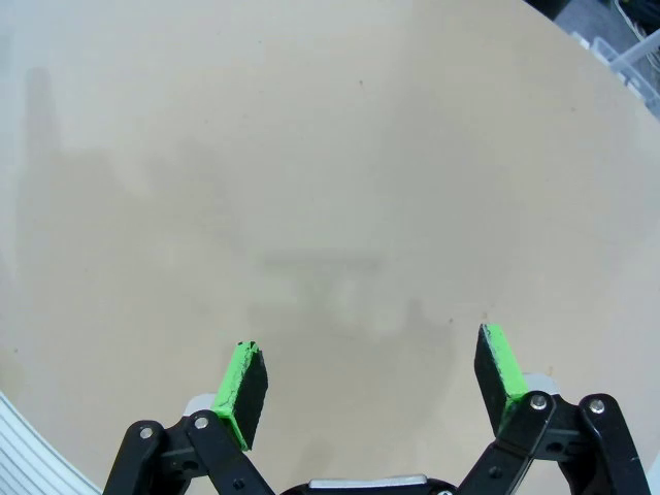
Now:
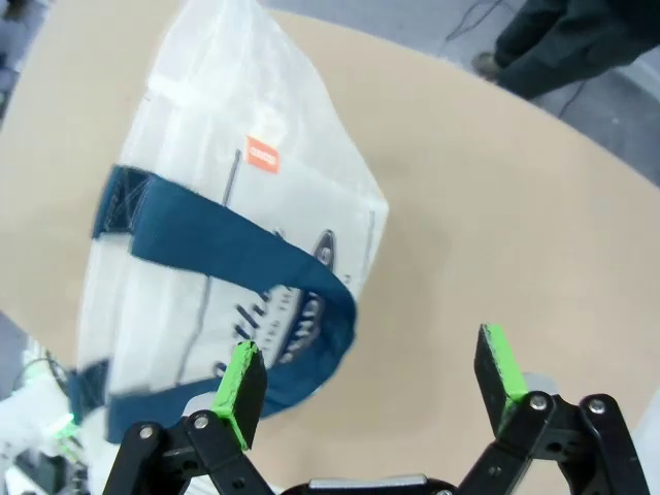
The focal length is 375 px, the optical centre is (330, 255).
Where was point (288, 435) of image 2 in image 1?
[117, 389]
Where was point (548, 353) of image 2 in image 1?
[565, 316]
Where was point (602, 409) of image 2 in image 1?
on the gripper
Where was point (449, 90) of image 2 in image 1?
out of view
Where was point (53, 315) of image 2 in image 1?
out of view
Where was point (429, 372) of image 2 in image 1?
[378, 311]
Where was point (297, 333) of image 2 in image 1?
moved
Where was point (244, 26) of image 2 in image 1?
out of view
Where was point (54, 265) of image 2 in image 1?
out of view
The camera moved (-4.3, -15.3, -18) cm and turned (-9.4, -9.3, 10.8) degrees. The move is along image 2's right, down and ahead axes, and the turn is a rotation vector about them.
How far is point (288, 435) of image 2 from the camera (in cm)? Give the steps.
In image 1: (117, 389)
Lens distortion: too large to triangulate
Depth by eye ≈ 44.8 cm
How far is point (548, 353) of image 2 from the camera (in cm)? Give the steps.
In image 1: (565, 316)
Lens distortion: too large to triangulate
Depth by eye ≈ 40.4 cm
